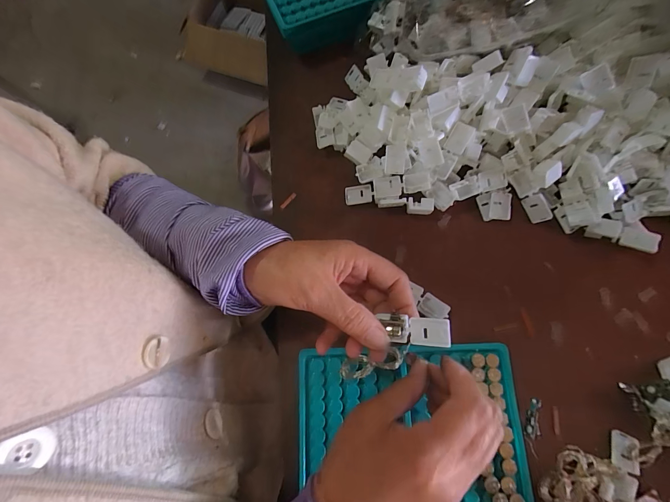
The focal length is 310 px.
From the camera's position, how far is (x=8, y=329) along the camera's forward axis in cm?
15.5

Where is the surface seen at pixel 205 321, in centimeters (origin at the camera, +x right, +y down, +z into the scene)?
(-11.1, 6.1, 26.9)

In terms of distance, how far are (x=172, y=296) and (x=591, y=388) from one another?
14.33 inches

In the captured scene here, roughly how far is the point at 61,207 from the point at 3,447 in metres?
0.13

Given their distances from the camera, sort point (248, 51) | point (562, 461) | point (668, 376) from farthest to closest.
point (248, 51), point (668, 376), point (562, 461)

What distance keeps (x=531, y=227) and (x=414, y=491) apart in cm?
26.9

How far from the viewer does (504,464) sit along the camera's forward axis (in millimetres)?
254

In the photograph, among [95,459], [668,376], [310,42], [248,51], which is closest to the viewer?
[95,459]

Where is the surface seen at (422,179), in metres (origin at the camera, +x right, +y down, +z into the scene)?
(0.089, -0.072, 0.316)

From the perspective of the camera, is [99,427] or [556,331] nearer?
[99,427]

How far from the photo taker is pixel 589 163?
0.30 m

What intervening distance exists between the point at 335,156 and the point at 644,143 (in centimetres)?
29.2

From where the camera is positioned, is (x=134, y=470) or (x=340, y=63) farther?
(x=340, y=63)

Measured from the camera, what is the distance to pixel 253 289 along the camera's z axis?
9.39 inches

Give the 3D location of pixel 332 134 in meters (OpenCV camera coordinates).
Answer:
(-0.003, -0.127, 0.341)

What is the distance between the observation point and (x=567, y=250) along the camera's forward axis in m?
0.32

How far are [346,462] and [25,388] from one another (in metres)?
0.18

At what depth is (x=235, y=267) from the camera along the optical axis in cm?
22.3

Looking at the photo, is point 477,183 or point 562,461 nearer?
point 562,461

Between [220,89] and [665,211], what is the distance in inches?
56.56

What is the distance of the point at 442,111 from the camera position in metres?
0.31

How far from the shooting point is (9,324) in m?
0.16

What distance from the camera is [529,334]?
0.958 ft
